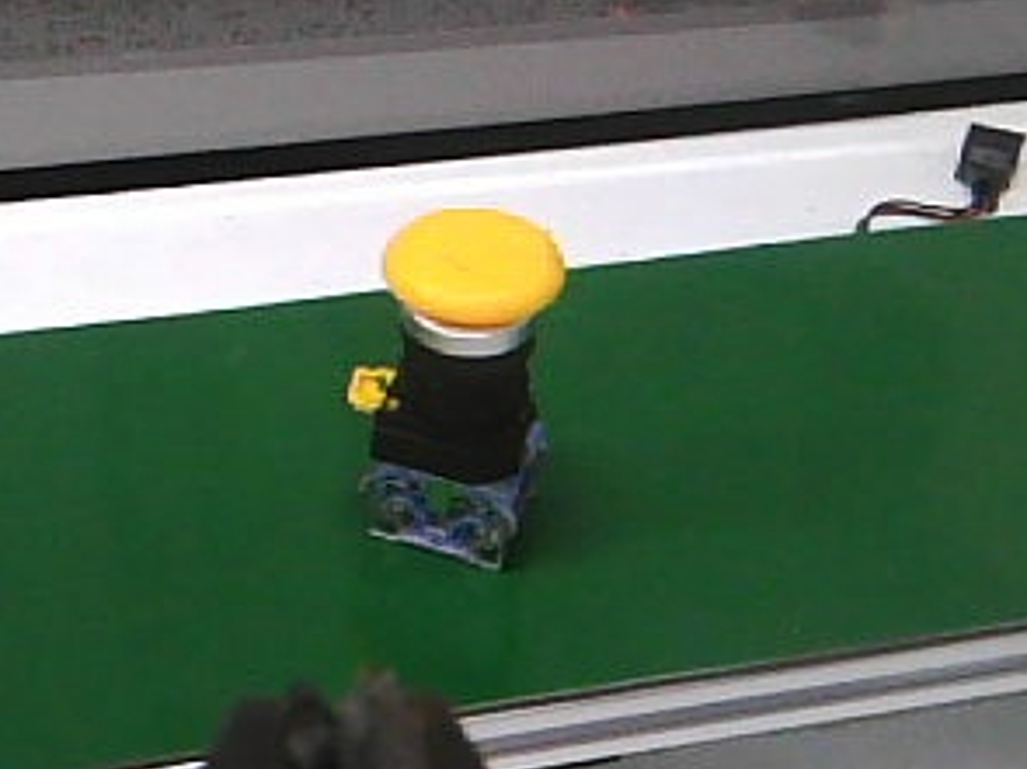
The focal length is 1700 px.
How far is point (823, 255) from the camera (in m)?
0.482
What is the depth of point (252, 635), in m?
0.368
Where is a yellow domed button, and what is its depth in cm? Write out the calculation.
Pixel: (475, 269)
Edge pixels: (384, 269), (562, 269)
Span in pixels = 562 - 384 = 178 px
Actual span ≈ 3.6 cm
Depth = focal length * actual span / span in pixels = 1700 * 3.6 / 178 = 34.4 cm
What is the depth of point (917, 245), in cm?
48.7
